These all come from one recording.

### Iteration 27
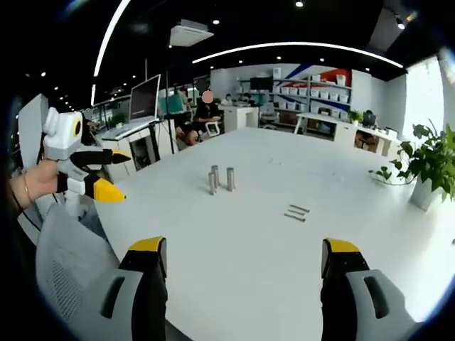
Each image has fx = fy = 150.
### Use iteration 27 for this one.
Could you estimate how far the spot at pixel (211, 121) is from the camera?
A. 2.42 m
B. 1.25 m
A. 2.42 m


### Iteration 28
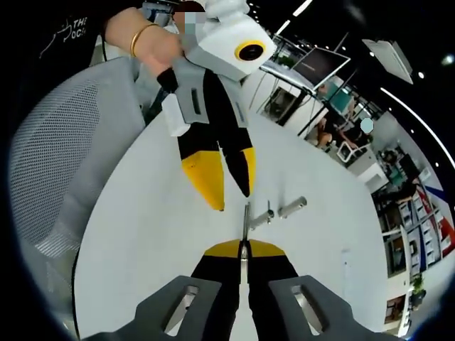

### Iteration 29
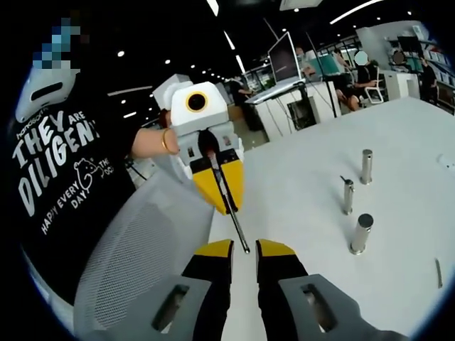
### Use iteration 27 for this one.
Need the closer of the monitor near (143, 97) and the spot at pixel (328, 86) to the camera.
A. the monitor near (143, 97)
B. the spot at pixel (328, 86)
A. the monitor near (143, 97)

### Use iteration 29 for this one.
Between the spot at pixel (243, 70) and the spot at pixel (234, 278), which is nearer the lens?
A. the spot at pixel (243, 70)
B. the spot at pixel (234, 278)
B. the spot at pixel (234, 278)


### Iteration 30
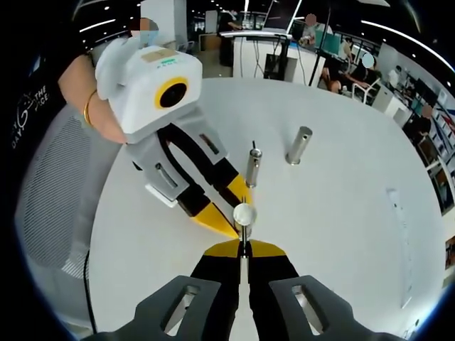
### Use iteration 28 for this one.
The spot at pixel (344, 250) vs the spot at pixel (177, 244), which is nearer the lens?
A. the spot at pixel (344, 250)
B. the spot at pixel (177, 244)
B. the spot at pixel (177, 244)

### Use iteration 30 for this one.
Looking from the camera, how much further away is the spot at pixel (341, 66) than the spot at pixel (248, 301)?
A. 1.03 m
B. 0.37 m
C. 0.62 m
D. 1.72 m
D. 1.72 m

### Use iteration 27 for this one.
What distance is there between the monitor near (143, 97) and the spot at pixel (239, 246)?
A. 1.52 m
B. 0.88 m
B. 0.88 m

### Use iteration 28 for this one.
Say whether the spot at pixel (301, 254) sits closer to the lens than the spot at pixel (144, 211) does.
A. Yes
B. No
B. No

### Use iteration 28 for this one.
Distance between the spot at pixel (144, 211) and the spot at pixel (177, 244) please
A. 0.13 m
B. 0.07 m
B. 0.07 m

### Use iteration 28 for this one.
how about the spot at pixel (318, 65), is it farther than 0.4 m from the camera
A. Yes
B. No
A. Yes

